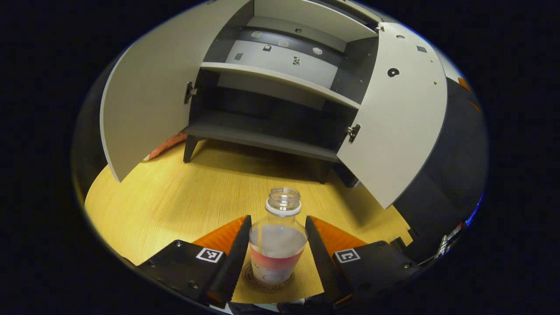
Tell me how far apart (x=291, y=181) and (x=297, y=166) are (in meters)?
0.098

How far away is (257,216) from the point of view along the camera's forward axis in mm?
268

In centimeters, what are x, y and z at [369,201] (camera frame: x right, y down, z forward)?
(31.7, 16.7, 40.1)

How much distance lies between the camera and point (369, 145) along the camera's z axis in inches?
10.67

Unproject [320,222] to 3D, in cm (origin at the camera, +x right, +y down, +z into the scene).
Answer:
(4.2, 7.4, 12.7)

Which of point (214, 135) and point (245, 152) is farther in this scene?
point (245, 152)

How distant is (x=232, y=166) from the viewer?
39.6cm

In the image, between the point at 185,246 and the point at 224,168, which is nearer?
the point at 185,246

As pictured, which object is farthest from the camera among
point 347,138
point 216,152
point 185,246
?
point 216,152

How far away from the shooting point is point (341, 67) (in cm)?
44.9

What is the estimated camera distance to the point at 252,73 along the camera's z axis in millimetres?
270

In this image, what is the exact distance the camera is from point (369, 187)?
0.249 meters

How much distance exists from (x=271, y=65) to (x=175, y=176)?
0.571 m

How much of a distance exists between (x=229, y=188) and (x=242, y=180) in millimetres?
45

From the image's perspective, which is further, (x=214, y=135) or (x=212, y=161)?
(x=212, y=161)

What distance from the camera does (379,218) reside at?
1.080 ft

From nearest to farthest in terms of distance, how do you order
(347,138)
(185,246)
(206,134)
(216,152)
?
(185,246) < (206,134) < (347,138) < (216,152)

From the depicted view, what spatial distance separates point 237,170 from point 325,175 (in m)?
0.266

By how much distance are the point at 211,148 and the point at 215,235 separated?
0.415 meters

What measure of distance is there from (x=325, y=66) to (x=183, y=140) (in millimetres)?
683

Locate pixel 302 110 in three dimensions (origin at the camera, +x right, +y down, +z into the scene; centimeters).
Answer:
(9.3, -23.3, 54.0)

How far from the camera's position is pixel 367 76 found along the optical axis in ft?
1.002

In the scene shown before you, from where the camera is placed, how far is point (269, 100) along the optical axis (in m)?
0.507
